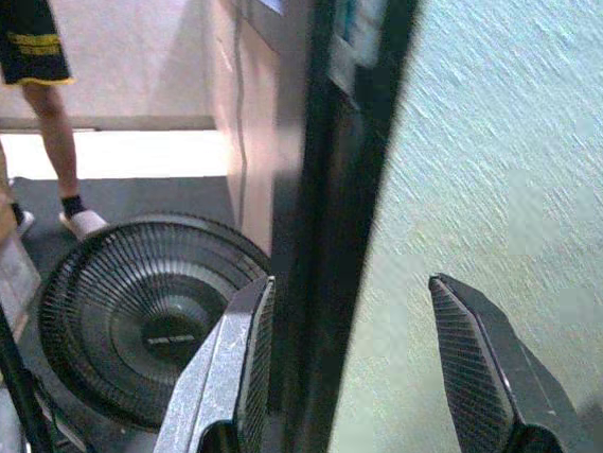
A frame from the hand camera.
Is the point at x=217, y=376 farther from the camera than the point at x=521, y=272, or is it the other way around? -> point at x=521, y=272
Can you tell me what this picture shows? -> A view past two dark gripper fingers shows a dark upright post, a pale textured surface on the right, and a round black ridged object on the left near a person's legs.
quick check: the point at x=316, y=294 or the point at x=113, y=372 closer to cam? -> point at x=316, y=294
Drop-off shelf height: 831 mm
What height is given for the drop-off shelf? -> The drop-off shelf height is 831 mm.
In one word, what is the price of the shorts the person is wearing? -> Unknown
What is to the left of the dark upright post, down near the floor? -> A round black ridged object
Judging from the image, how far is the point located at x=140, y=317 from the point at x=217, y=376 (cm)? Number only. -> 56.8
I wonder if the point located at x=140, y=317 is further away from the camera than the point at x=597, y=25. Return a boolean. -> True
